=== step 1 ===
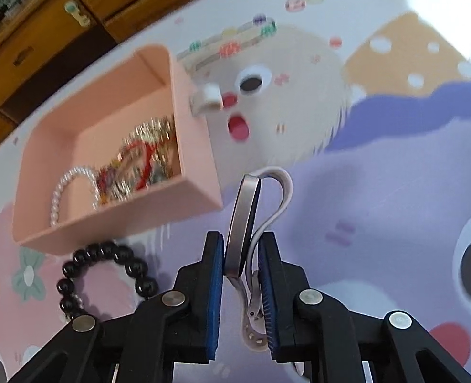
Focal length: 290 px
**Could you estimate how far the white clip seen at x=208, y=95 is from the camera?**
18.4 cm.

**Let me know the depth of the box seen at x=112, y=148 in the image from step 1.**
24.6 cm.

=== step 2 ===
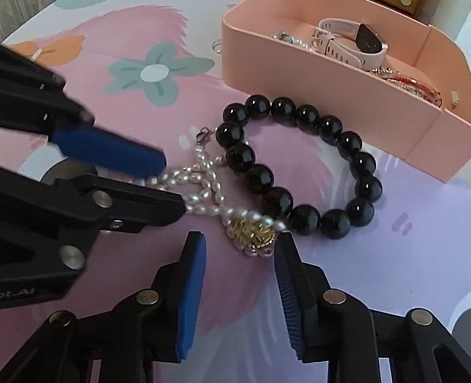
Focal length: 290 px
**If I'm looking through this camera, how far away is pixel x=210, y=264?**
13.2 cm.

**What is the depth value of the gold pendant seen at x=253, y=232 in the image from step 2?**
13.7 cm.

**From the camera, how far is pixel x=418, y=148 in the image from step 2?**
15.4 cm.

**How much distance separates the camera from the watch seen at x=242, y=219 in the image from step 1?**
11.5 cm.

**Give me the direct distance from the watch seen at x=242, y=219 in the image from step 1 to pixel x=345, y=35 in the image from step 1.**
18.6 cm.

